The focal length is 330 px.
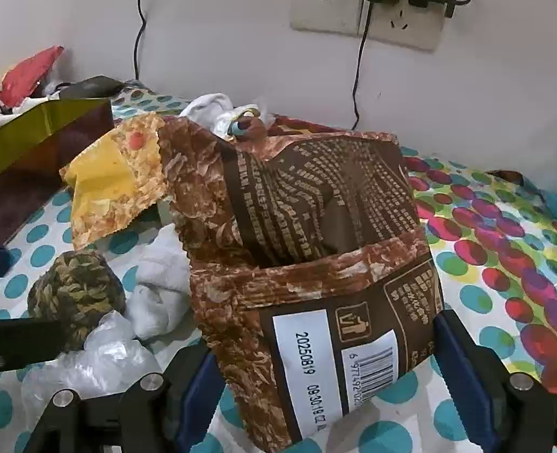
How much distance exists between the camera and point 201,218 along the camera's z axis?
0.091 metres

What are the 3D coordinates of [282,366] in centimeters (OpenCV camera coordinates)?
(0.0, 3.9, 8.8)

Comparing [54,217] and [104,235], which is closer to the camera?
[104,235]

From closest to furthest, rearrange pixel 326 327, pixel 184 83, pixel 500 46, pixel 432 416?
1. pixel 326 327
2. pixel 432 416
3. pixel 500 46
4. pixel 184 83

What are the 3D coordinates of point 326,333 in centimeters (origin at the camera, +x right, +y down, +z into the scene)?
(1.3, 3.0, 8.8)

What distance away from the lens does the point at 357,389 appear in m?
0.092

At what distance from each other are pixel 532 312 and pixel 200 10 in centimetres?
51.1

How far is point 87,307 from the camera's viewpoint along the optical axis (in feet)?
0.450

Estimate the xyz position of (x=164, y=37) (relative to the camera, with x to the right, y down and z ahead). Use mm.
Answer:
(-194, -294, 445)

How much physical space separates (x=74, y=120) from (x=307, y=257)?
0.312m

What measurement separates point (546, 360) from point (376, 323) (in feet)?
0.486

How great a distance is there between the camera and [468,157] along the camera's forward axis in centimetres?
32.7

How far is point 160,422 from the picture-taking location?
66mm

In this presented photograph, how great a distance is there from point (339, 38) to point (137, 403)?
0.376m

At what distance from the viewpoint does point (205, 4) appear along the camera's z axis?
381mm

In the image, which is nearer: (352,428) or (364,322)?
(364,322)

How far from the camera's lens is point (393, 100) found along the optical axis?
0.338 m

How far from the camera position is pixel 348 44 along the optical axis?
0.326 meters

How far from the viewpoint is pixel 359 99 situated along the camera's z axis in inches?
14.10

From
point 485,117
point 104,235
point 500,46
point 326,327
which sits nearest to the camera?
point 326,327

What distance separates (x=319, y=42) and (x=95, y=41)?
0.492 m

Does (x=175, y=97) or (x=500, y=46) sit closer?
(x=500, y=46)

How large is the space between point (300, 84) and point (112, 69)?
414 mm
